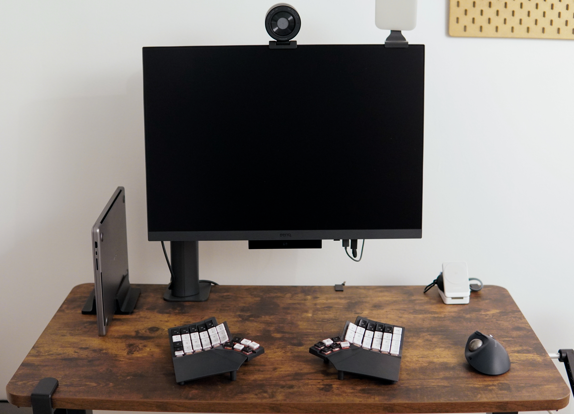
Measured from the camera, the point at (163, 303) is 5 feet away.
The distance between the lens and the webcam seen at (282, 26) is 5 feet.
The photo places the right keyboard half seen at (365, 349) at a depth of 5 feet.
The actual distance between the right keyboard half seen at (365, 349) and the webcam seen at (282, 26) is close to 2 feet.
